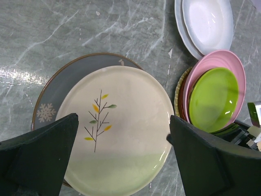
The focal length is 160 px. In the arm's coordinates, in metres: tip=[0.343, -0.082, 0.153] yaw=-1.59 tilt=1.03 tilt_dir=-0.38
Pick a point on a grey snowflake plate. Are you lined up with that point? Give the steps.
Grey snowflake plate: pixel (51, 98)
Spot straight below the gripper: (92, 113)
Error right in the image: about -0.056 m
Error up in the image: about 0.020 m
Image right, in the arm's axes = (cos(yaw), sin(yaw)) = (cos(-1.59), sin(-1.59)) = (-0.019, -1.000)
Image up, in the arm's axes = (-sin(yaw), cos(yaw)) = (1.000, -0.019)
Move = error right * image right + error up * image up = -0.056 * (-0.019, -1.000) + 0.020 * (1.000, -0.019) = (0.021, 0.056) m
Goal = tip + move = (0.343, -0.082) + (0.021, 0.056) = (0.364, -0.026) m
Length of the move = sqrt(0.021^2 + 0.056^2) = 0.060 m
Lined up (within 0.02 m)? 0.060 >= 0.02, so no
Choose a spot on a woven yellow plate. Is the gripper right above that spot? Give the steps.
Woven yellow plate: pixel (178, 98)
Spot straight below the gripper: (92, 113)
Error right in the image: about 0.188 m
Error up in the image: about 0.030 m
Image right, in the arm's axes = (cos(yaw), sin(yaw)) = (cos(-1.59), sin(-1.59)) = (-0.019, -1.000)
Image up, in the arm's axes = (-sin(yaw), cos(yaw)) = (1.000, -0.019)
Move = error right * image right + error up * image up = 0.188 * (-0.019, -1.000) + 0.030 * (1.000, -0.019) = (0.026, -0.189) m
Goal = tip + move = (0.343, -0.082) + (0.026, -0.189) = (0.369, -0.271) m
Length of the move = sqrt(0.026^2 + (-0.189)^2) = 0.191 m
Lined up (within 0.02 m)? 0.191 >= 0.02, so no
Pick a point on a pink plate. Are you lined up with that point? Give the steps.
Pink plate: pixel (212, 65)
Spot straight below the gripper: (92, 113)
Error right in the image: about 0.259 m
Error up in the image: about 0.103 m
Image right, in the arm's axes = (cos(yaw), sin(yaw)) = (cos(-1.59), sin(-1.59)) = (-0.019, -1.000)
Image up, in the arm's axes = (-sin(yaw), cos(yaw)) = (1.000, -0.019)
Move = error right * image right + error up * image up = 0.259 * (-0.019, -1.000) + 0.103 * (1.000, -0.019) = (0.098, -0.261) m
Goal = tip + move = (0.343, -0.082) + (0.098, -0.261) = (0.441, -0.343) m
Length of the move = sqrt(0.098^2 + (-0.261)^2) = 0.279 m
Lined up (within 0.02 m)? 0.279 >= 0.02, so no
